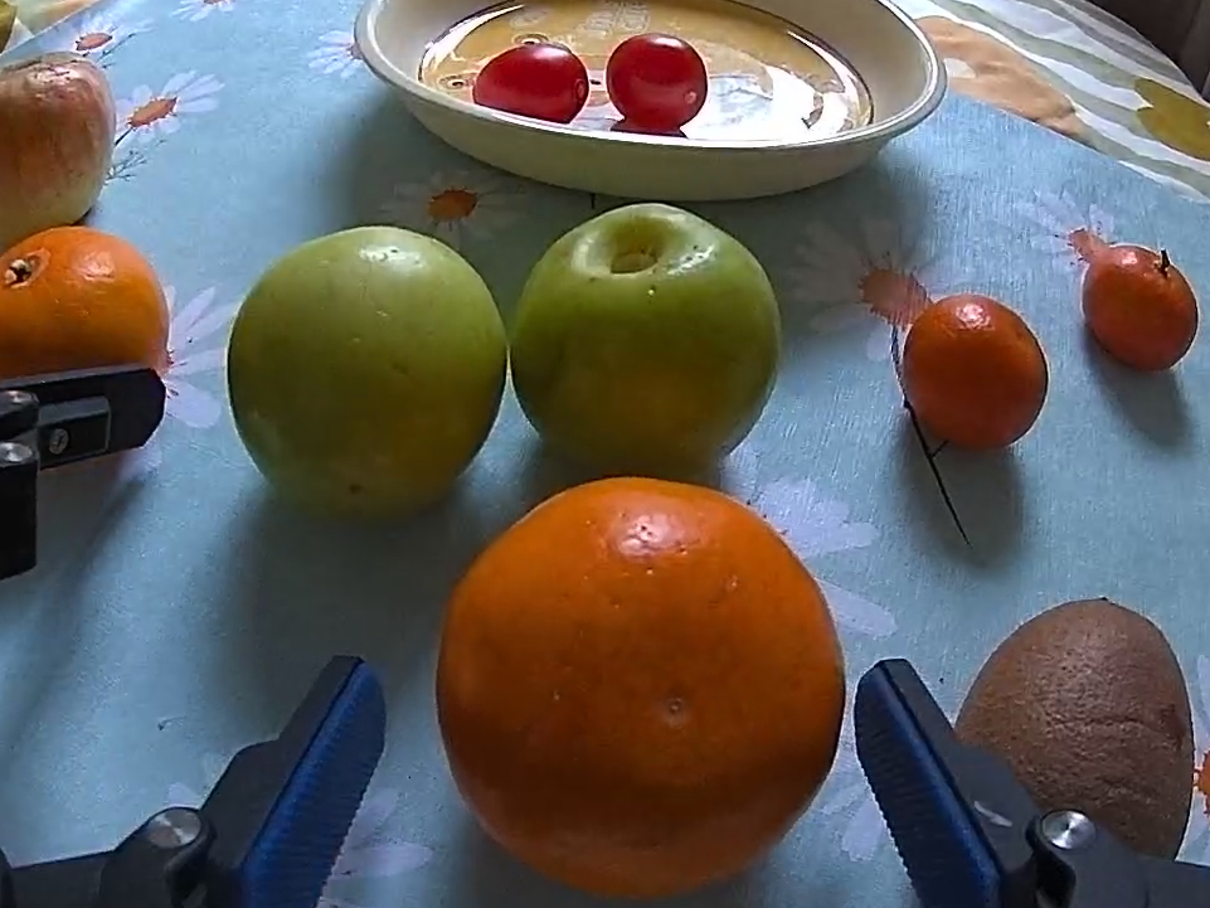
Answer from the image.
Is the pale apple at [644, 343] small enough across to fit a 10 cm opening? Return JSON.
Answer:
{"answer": true}
